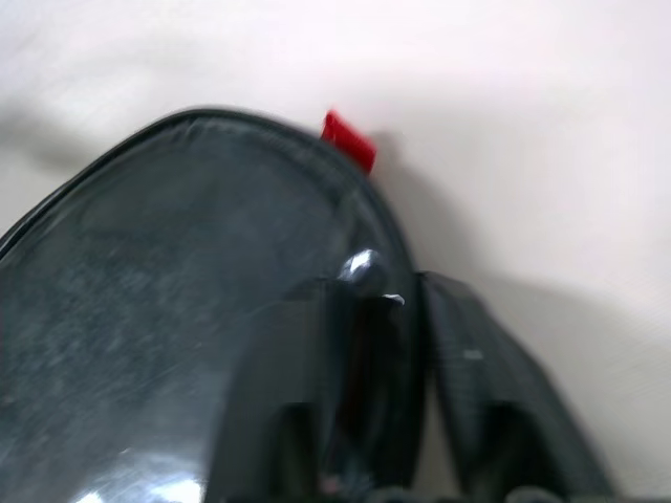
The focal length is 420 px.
In terms of distance from the camera, by what margin does the surface at (x=99, y=449) exceed the surface at (x=483, y=374)?
A) 41 mm
B) 20 mm

A)

please estimate depth for the surface at (x=385, y=278)
A) 48 mm
B) 24 mm
C) 95 mm

C)

How far back from the lens is the surface at (x=346, y=266)?
A) 102 mm
B) 48 mm
C) 70 mm

A)

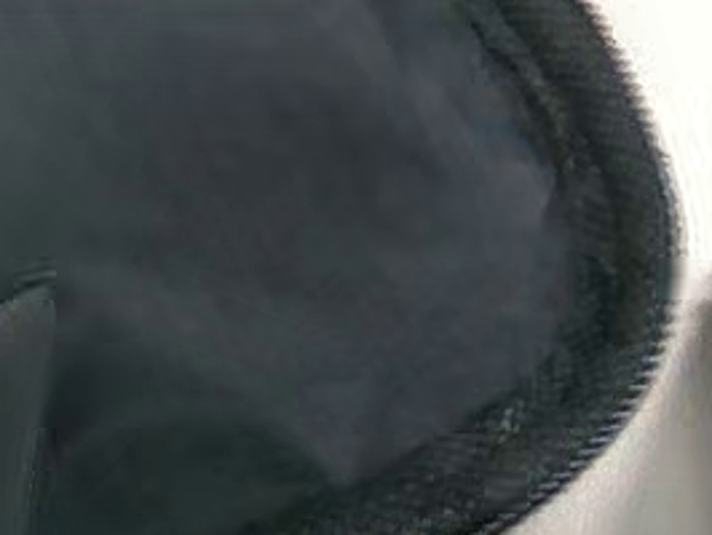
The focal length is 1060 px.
please estimate depth for the surface at (x=111, y=143)
A) 116 mm
B) 77 mm

A)

How far back from the lens is the surface at (x=124, y=362)?
A) 49 mm
B) 104 mm

B)

